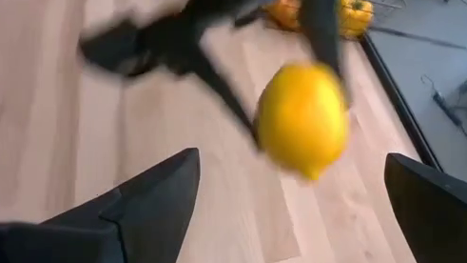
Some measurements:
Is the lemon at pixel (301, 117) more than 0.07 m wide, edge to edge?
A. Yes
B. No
B.
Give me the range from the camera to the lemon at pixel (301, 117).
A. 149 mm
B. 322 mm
A.
